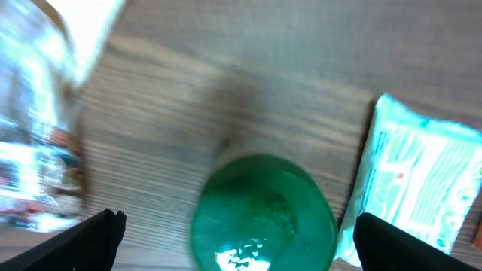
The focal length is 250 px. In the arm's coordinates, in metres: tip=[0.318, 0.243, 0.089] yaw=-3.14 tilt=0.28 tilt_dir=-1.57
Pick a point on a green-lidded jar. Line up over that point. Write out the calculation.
Green-lidded jar: at (263, 229)
Going straight down, the gripper lands at: (238, 217)
Offset right in the picture ≈ 0.011 m
Offset up in the picture ≈ -0.005 m
Picture right, in the arm's axes = (cos(yaw), sin(yaw)) = (cos(-3.14), sin(-3.14)) = (-1.000, -0.002)
Picture up, in the arm's axes = (-sin(yaw), cos(yaw)) = (0.002, -1.000)
Move = offset right × picture right + offset up × picture up = 0.011 × (-1.000, -0.002) + (-0.005) × (0.002, -1.000) = (-0.011, 0.005) m
New position = tip + move = (0.318, 0.243) + (-0.011, 0.005) = (0.307, 0.248) m
Distance to move = √((-0.011)² + 0.005²) = 0.012 m
Lined up before moving (within 0.02 m)? 0.012 < 0.02, so yes
